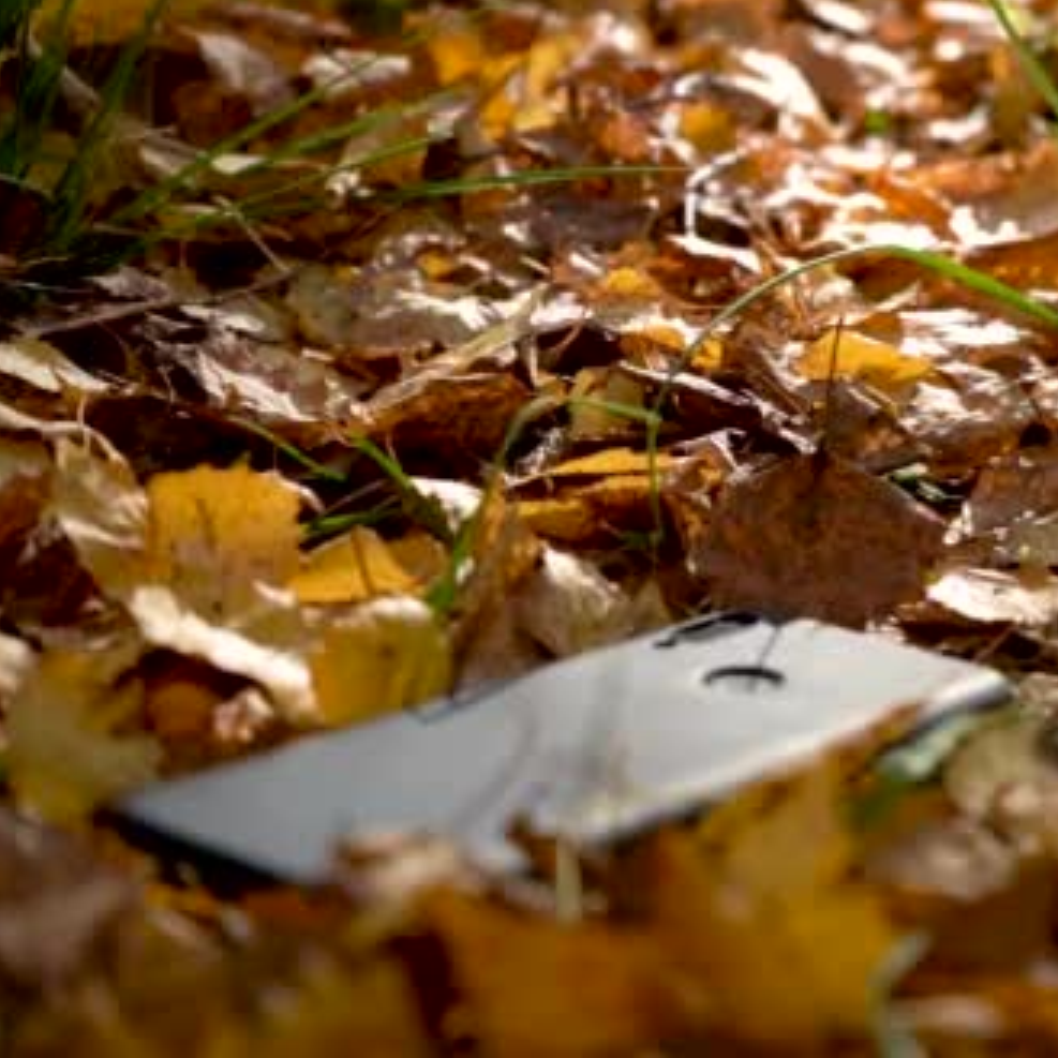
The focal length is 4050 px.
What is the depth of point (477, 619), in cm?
81.9
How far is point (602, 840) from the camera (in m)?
0.706
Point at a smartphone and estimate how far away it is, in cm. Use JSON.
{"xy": [561, 747], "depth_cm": 75.0}
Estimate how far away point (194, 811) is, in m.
0.711
